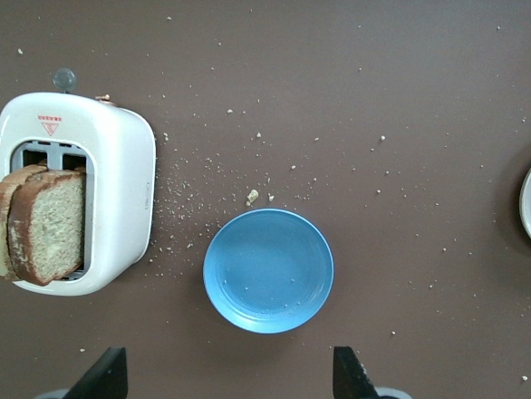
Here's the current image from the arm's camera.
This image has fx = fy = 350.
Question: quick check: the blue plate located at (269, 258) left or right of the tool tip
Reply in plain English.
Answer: Looks like right.

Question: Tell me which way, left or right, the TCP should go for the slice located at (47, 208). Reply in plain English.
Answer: Easy: left.

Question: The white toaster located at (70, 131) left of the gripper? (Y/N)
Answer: Y

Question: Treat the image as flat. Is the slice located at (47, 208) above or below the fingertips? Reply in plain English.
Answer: The slice located at (47, 208) appears above the fingertips in the image.

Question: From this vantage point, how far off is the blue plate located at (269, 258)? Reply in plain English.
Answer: The blue plate located at (269, 258) sits about 55.1cm away.

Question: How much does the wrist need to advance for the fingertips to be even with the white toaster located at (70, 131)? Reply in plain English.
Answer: Estimated 20.8cm.

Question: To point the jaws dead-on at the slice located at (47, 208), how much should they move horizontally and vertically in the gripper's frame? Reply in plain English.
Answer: To line the gripper up with the slice located at (47, 208) in its own frame, it should move 18.3cm left and 6.0cm up.

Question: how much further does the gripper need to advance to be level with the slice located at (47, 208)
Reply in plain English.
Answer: 16.9cm forward.

